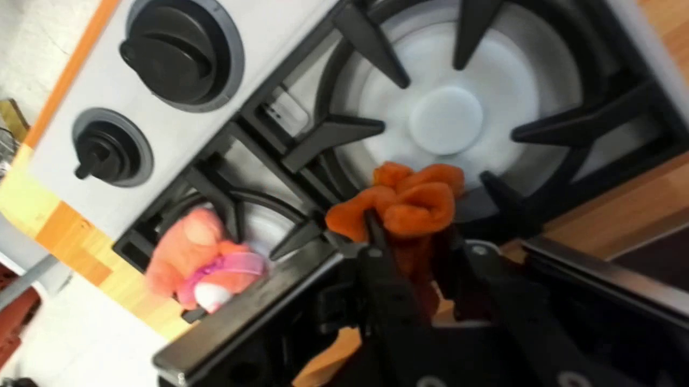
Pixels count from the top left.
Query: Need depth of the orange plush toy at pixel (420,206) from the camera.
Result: 5.9in or so.
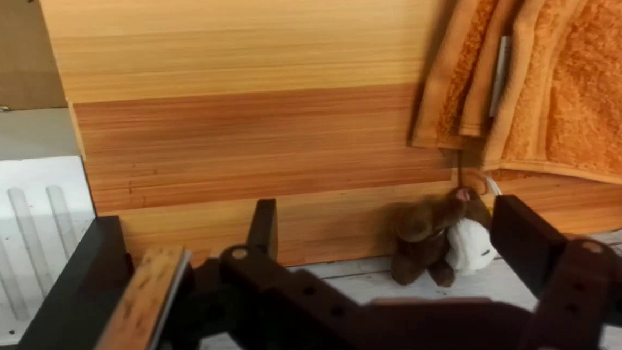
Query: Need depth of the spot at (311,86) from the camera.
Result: 7.8in or so.
